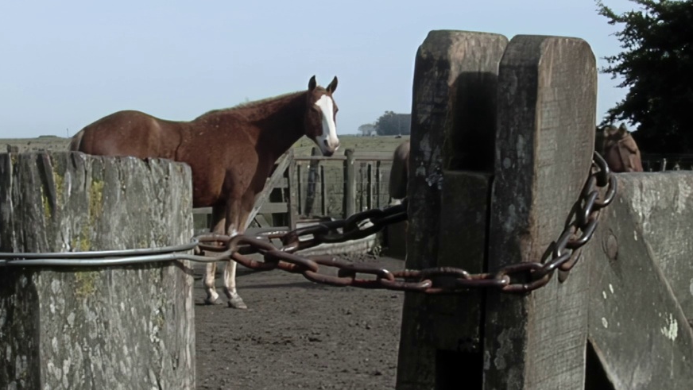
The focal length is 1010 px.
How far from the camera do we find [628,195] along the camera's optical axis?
185 centimetres

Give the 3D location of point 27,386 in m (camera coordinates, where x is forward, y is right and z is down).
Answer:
(1.39, -0.44, 0.26)

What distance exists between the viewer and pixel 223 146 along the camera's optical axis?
10.4 meters

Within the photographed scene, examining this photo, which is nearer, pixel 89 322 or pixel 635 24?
pixel 89 322

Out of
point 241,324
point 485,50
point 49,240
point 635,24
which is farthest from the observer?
point 635,24

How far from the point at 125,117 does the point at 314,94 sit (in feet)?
6.58

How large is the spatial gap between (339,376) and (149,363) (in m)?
5.46

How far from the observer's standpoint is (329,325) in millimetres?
9161

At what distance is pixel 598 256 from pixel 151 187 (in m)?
0.77

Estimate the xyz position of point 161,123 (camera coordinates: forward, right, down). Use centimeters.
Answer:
(1010, -184, -71)

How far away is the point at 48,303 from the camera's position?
54.6 inches

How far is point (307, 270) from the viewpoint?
1594 mm

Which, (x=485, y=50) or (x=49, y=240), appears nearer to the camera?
(x=49, y=240)

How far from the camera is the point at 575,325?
1673 millimetres

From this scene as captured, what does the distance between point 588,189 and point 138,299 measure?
74 centimetres

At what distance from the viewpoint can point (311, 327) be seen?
903 cm

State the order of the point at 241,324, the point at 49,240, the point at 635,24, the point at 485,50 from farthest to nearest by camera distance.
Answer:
the point at 635,24, the point at 241,324, the point at 485,50, the point at 49,240

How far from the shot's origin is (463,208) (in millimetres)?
1595

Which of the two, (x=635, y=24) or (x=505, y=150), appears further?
(x=635, y=24)

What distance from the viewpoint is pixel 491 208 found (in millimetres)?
1583

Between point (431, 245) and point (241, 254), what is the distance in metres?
0.31

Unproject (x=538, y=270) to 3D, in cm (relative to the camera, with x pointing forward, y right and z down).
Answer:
(155, 29, 12)

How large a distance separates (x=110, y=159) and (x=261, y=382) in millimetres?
5393
